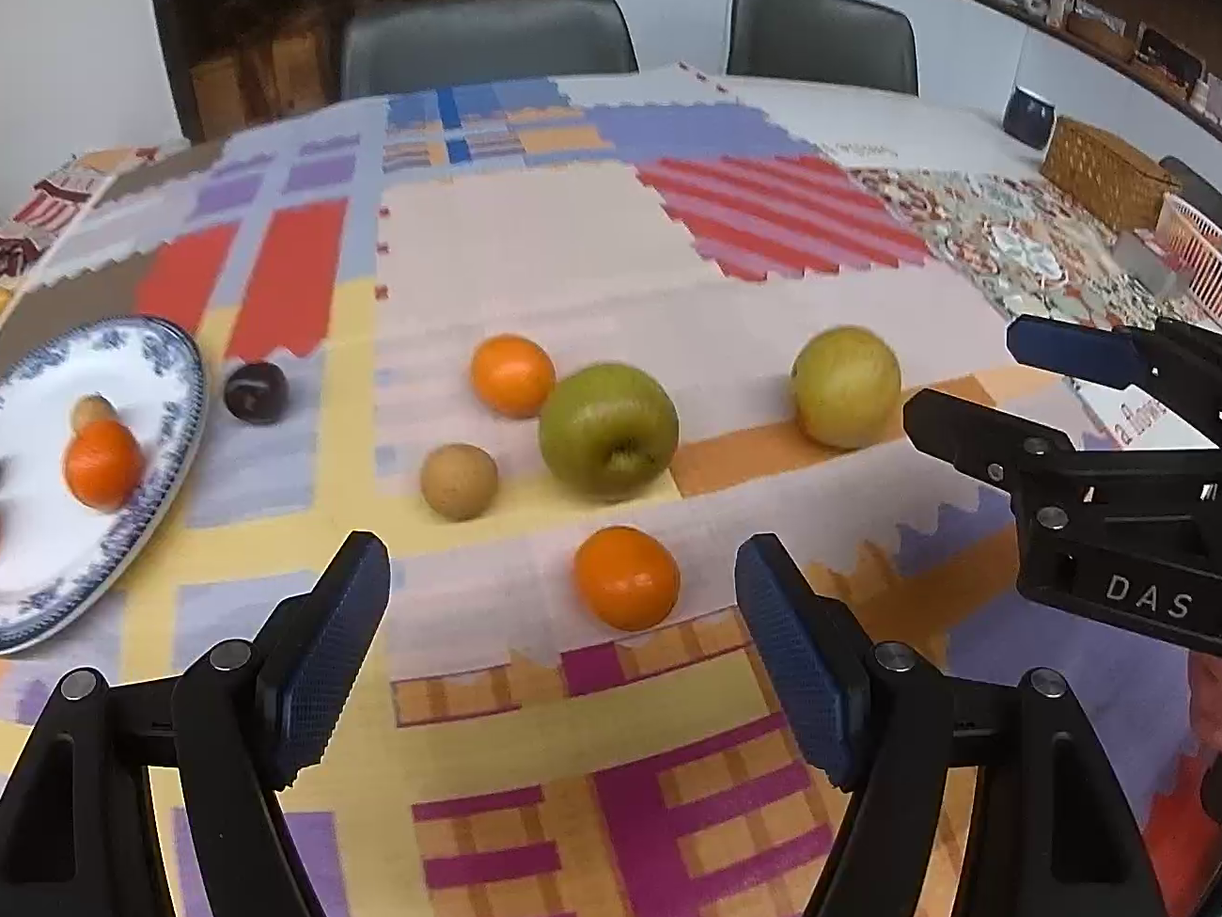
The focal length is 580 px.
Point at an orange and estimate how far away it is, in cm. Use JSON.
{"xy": [623, 568], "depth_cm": 16.7}
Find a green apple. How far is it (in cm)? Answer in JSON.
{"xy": [607, 428], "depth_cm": 18.8}
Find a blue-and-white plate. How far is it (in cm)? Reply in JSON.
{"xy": [122, 369], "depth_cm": 25.8}
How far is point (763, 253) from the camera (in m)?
0.34
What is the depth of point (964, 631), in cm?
16.7
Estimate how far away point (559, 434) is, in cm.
19.2
